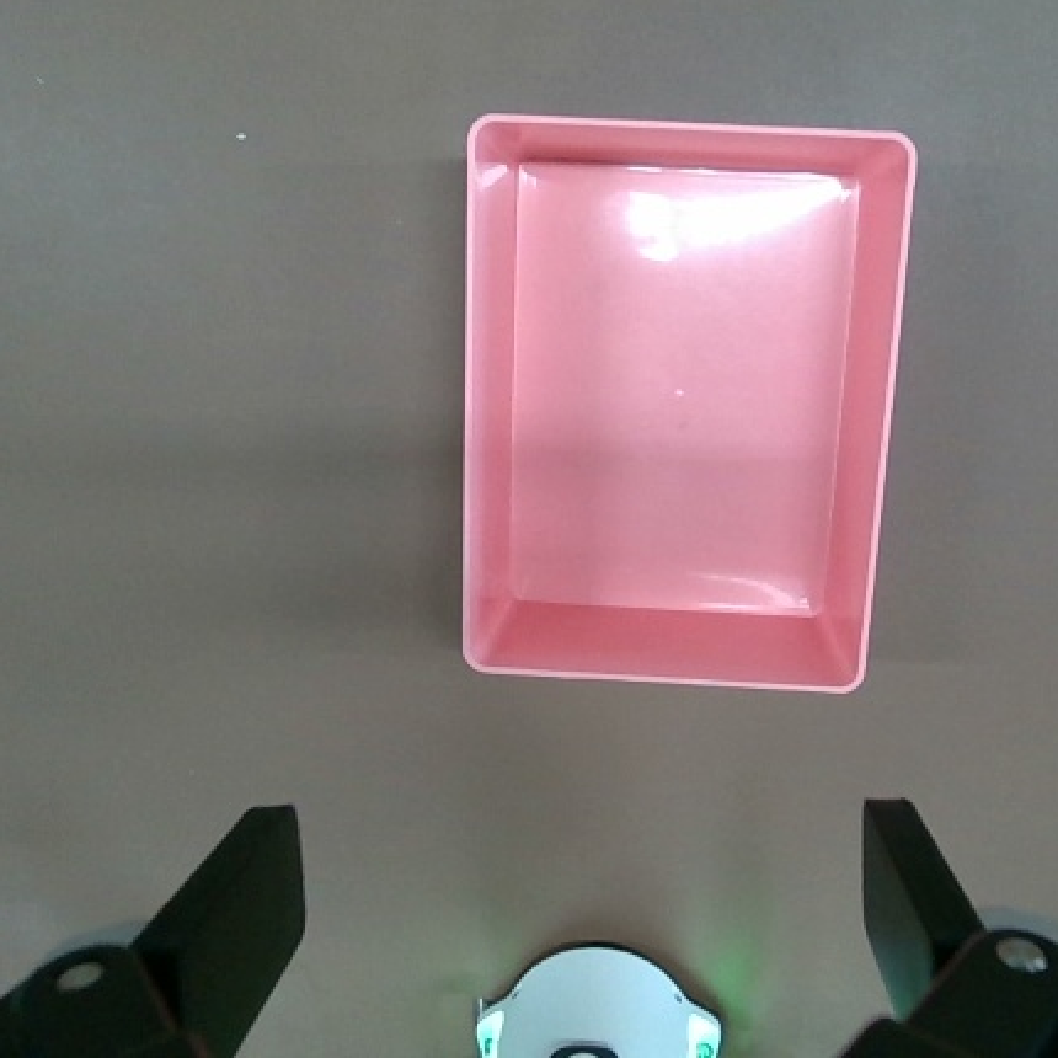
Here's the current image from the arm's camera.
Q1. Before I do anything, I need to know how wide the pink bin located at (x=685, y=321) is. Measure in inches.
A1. 9.7

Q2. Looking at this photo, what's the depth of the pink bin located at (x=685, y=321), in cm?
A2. 62.5

